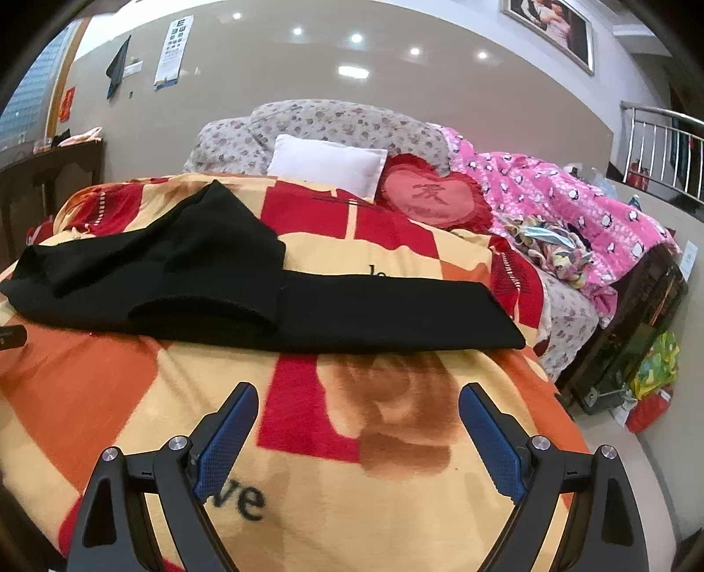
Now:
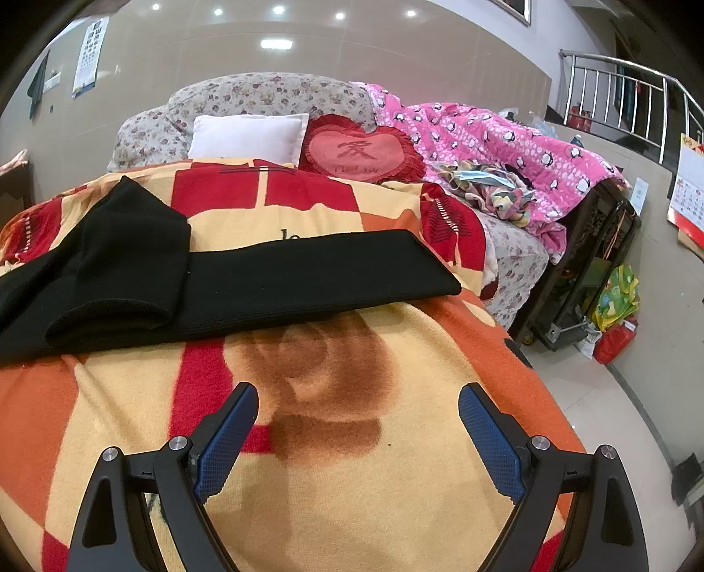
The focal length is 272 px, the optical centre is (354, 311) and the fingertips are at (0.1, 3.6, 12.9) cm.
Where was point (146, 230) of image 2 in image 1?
[243, 239]
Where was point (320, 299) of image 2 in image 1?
[409, 336]
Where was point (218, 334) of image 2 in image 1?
[313, 351]
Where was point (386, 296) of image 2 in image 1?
[463, 342]
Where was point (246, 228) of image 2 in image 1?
[336, 256]
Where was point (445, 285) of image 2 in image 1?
[512, 339]
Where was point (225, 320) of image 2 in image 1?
[323, 340]
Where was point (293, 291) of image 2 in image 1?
[385, 325]
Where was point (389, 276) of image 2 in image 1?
[467, 325]
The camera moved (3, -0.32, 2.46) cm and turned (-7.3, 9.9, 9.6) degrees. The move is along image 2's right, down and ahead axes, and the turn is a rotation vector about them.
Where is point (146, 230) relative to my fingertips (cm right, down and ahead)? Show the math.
Same point in image 1: (243, 239)
Lens distortion: too large to triangulate
Depth ≈ 18.2 cm
Right of the camera ≈ -18.6 cm
Down from the camera ≈ -7.2 cm
From the fingertips = (right, down, depth) − fingertips = (-18.6, -7.2, 18.2) − (0.1, 3.6, 12.9) = (-18.7, -10.8, 5.3) cm
Is that point where the fingertips would close? no
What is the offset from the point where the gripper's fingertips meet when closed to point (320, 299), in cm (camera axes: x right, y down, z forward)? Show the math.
Same point in image 1: (409, 336)
Lens distortion: small
Without the rotation = (409, 336) rotated by (7.3, -9.9, -9.6) degrees = (362, 296)
Parallax in x = 362 − 320 = 42 px
Pixels from centre = 362 − 354 = 8 px
Depth = (focal length × move right − pixels from centre × move ahead) / parallax = (272 × 3 − 8 × 2.46) / 42 = (816 − 19.68) / 42 = 796.32 / 42 = 19.0 cm
Right of the camera = (x − centre x) × depth / focal length = (320 − 354) × 19.0 / 272 = -2.4 cm
Down from the camera = (y − centre y) × depth / focal length = (299 − 311) × 19.0 / 272 = -0.8 cm
From the fingertips = (right, down, depth) − fingertips = (-2.4, -0.8, 19.0) − (0.1, 3.6, 12.9) = (-2.5, -4.4, 6.1) cm
Is that point where the fingertips would close? no
